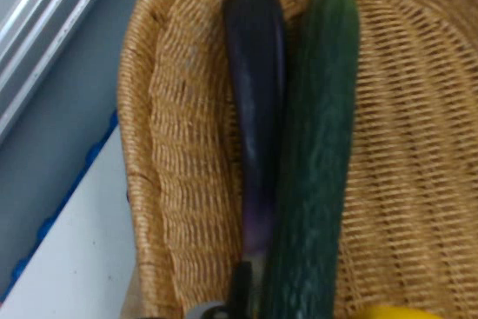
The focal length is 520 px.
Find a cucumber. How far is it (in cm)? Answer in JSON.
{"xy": [316, 165], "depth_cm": 26.5}
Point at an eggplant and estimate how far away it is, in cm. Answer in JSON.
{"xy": [255, 122], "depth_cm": 30.2}
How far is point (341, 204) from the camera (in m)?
0.27
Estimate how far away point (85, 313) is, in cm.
33.6
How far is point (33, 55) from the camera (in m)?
0.49
